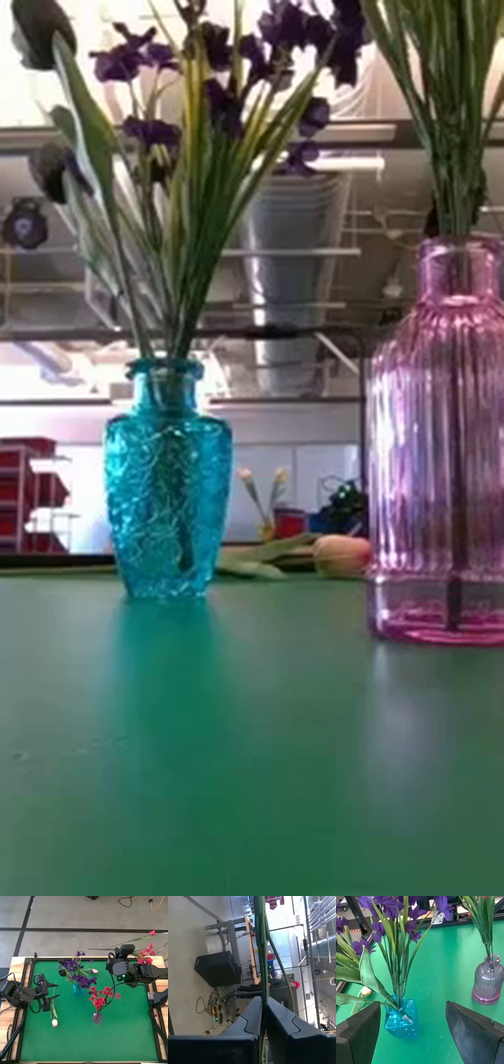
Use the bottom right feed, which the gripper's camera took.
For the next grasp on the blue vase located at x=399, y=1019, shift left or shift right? Left, no doubt.
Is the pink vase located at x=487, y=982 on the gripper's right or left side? Pretty sure it's right.
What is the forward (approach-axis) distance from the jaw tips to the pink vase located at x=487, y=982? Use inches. Looks like 8.3in.
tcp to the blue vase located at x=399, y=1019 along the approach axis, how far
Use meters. The blue vase located at x=399, y=1019: 0.163m.
